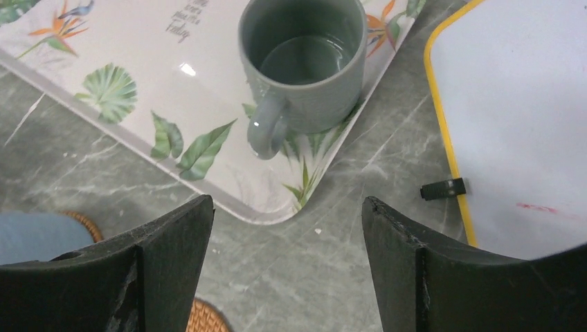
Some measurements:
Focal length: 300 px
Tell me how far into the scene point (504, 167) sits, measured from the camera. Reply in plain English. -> The distance from the camera to point (504, 167) is 21.1 cm.
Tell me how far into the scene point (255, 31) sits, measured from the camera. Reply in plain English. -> The distance from the camera to point (255, 31) is 23.6 cm.
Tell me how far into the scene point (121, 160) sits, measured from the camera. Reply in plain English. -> The distance from the camera to point (121, 160) is 30.2 cm.
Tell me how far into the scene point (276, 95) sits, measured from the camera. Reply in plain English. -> The distance from the camera to point (276, 95) is 21.0 cm.
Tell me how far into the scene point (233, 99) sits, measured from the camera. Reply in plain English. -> The distance from the camera to point (233, 99) is 29.5 cm.
